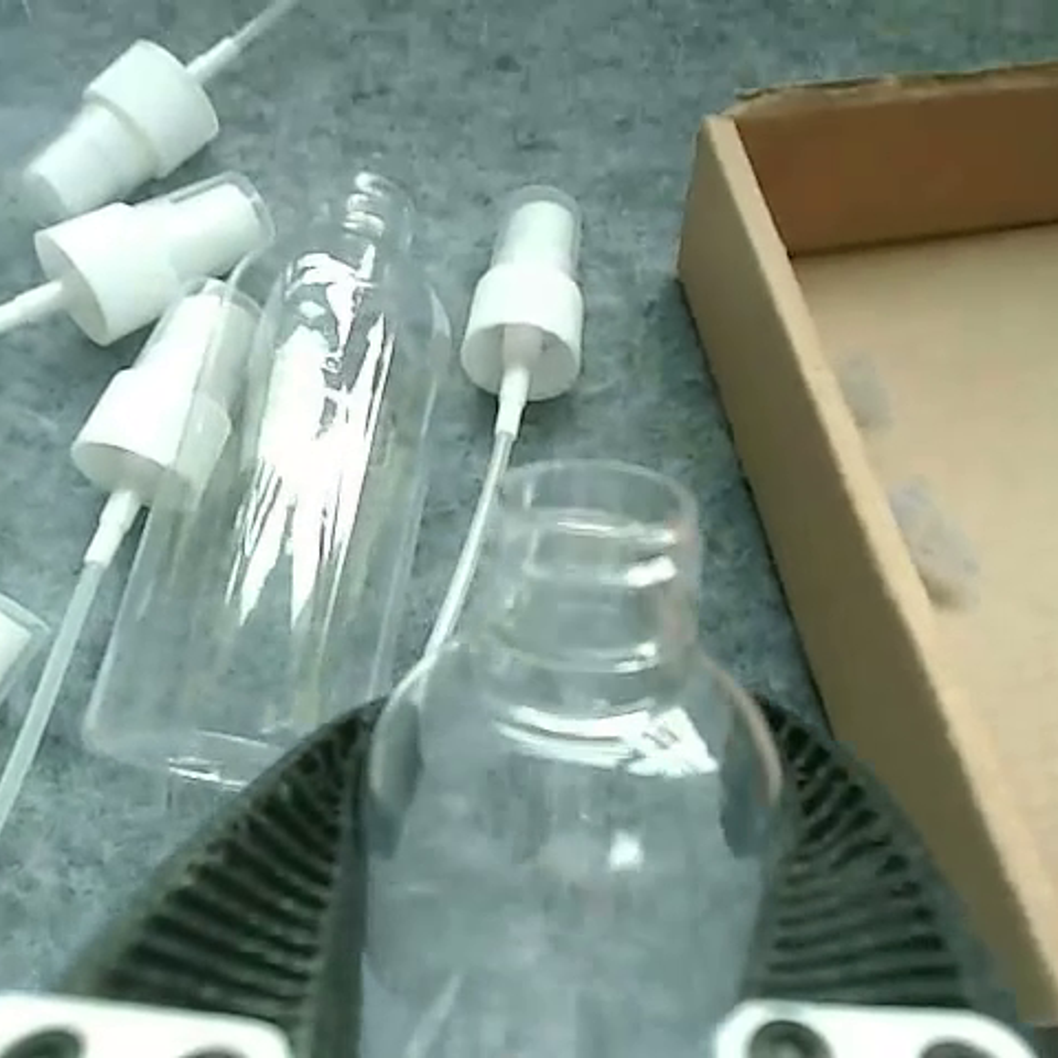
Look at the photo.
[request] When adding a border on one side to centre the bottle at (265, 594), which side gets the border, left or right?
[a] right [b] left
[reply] [b] left
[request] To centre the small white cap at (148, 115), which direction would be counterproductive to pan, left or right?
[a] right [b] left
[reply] [a] right
